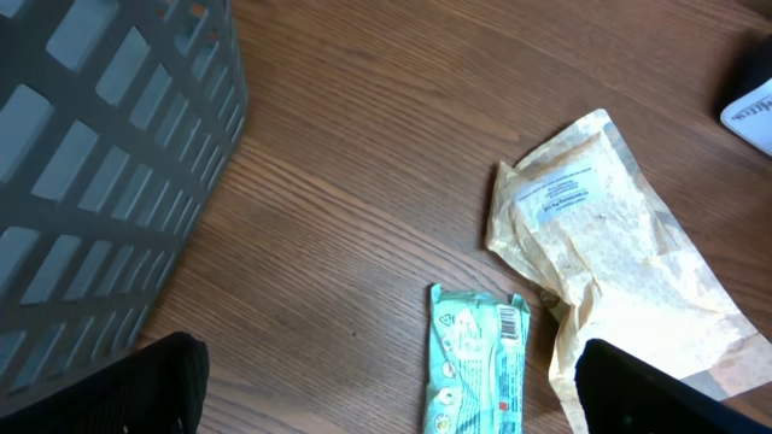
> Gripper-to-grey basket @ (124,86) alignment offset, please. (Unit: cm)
9.3 centimeters to the left and 5.4 centimeters up, roughly.
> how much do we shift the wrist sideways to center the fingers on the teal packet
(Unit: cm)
Looks like 6.9 centimeters to the right.
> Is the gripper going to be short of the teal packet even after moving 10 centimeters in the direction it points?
yes
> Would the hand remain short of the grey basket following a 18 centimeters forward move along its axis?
no
